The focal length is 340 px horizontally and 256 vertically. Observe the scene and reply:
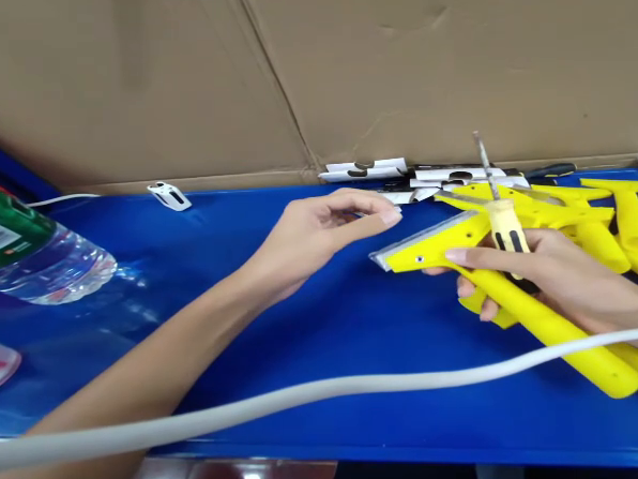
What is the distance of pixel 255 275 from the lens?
278mm

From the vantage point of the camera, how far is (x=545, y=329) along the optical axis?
0.736 feet

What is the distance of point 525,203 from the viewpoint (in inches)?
14.04

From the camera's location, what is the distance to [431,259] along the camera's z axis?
10.65 inches

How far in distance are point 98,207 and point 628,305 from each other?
761 millimetres

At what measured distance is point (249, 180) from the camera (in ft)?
1.801

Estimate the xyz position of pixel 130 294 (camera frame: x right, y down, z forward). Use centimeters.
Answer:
(-23.1, 8.7, 50.8)

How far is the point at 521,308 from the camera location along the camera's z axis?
0.232 metres

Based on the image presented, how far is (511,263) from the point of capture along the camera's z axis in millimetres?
224

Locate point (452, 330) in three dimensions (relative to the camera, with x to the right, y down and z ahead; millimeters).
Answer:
(141, 126, 356)

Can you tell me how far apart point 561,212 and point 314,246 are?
0.284 m

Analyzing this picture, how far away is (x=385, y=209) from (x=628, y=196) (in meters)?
0.315

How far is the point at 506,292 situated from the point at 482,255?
0.043 metres

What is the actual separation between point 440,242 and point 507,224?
0.058 meters

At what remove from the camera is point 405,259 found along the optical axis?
278 millimetres

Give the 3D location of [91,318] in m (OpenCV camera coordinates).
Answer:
(-0.226, 0.102, 0.425)

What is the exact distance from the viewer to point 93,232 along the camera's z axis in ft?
2.216
